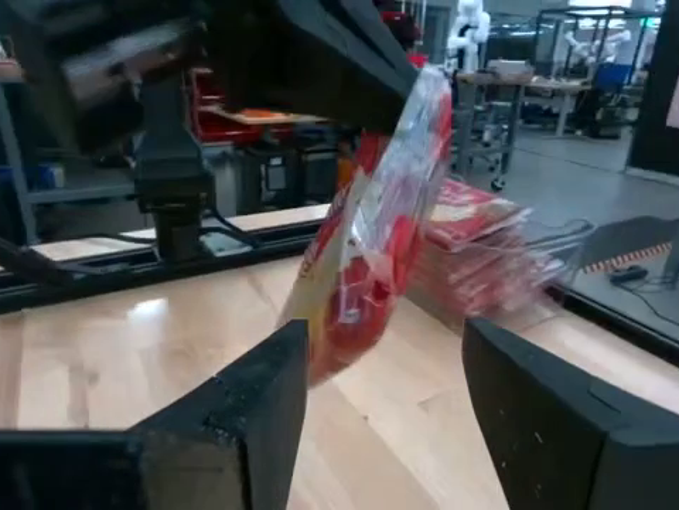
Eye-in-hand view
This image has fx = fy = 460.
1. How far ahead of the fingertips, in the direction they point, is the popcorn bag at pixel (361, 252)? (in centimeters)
2.8 centimeters
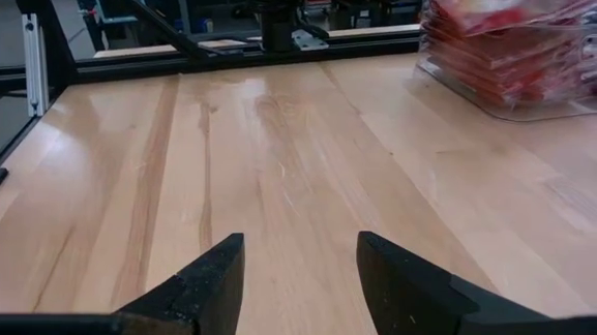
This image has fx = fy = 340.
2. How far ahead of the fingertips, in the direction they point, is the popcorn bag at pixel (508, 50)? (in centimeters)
29.7 centimeters
